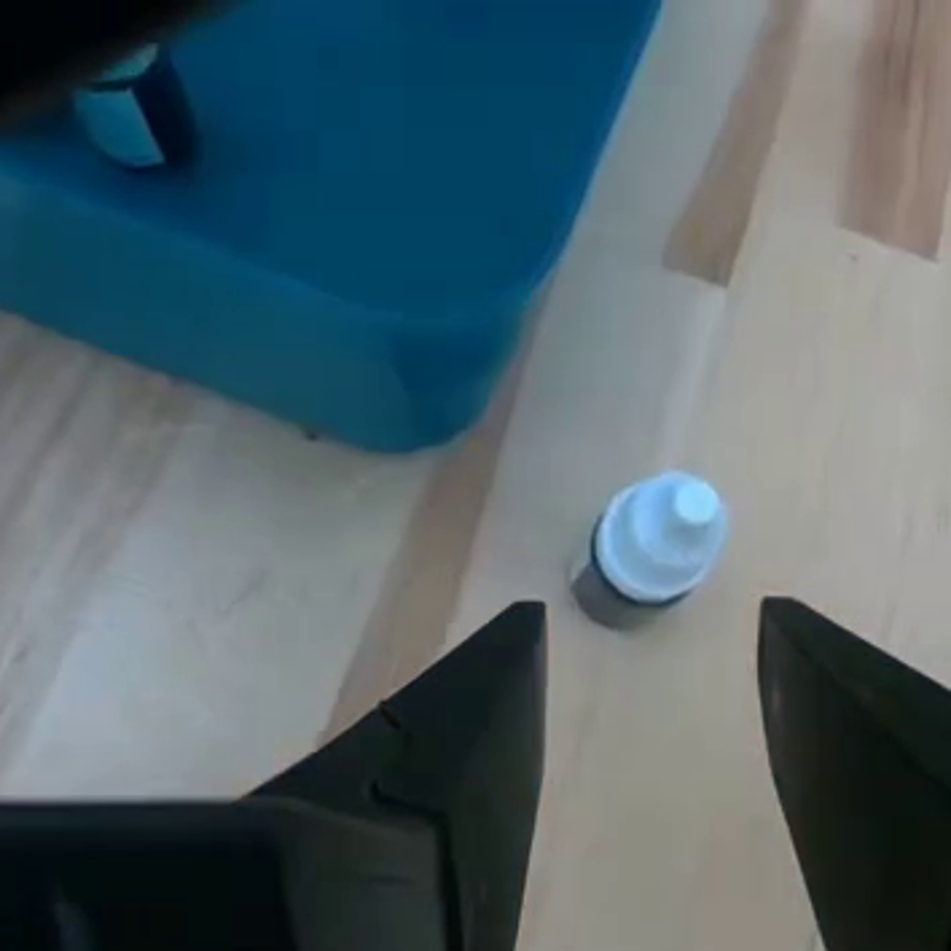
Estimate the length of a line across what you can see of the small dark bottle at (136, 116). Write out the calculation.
Real span ≈ 2.0 cm
Endpoints: (87, 139), (185, 95)
Span in the image = √((185 − 87)² + (139 − 95)²) = 107 px
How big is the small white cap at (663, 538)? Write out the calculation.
Real span ≈ 1.8 cm
Endpoints: (636, 484), (689, 590)
Span in the image = √((689 − 636)² + (590 − 484)²) = 119 px
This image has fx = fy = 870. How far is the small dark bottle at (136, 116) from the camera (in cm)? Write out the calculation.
Distance = focal length × real span ÷ span in the image = 870 × 2.0 ÷ 107 = 16.3 cm
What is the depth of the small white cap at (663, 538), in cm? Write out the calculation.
Distance = focal length × real span ÷ span in the image = 870 × 1.8 ÷ 119 = 13.2 cm
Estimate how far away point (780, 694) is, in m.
0.095
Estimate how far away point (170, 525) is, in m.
0.154
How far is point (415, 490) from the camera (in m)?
0.163
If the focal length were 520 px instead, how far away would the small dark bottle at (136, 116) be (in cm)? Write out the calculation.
Distance = focal length × real span ÷ span in the image = 520 × 2.0 ÷ 107 = 9.7 cm
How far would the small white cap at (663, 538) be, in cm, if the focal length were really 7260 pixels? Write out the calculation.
Distance = focal length × real span ÷ span in the image = 7260 × 1.8 ÷ 119 = 109.8 cm
